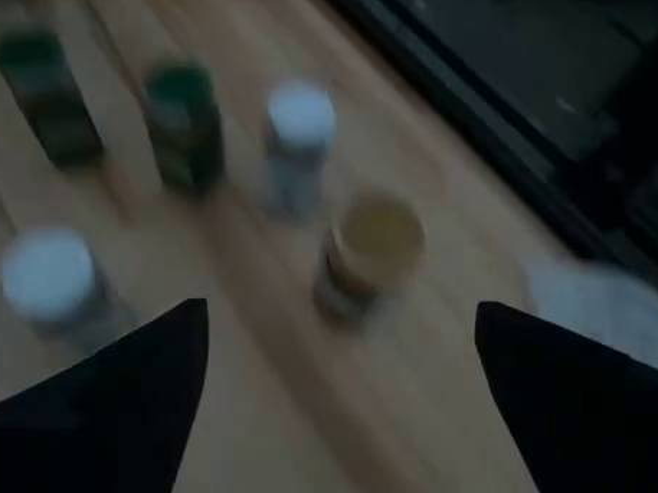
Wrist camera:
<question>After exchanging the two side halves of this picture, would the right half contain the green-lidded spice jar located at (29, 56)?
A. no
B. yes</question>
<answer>B.</answer>
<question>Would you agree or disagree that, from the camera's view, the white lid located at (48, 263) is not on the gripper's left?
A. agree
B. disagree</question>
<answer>B.</answer>
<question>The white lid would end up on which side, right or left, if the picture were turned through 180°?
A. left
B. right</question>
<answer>B.</answer>
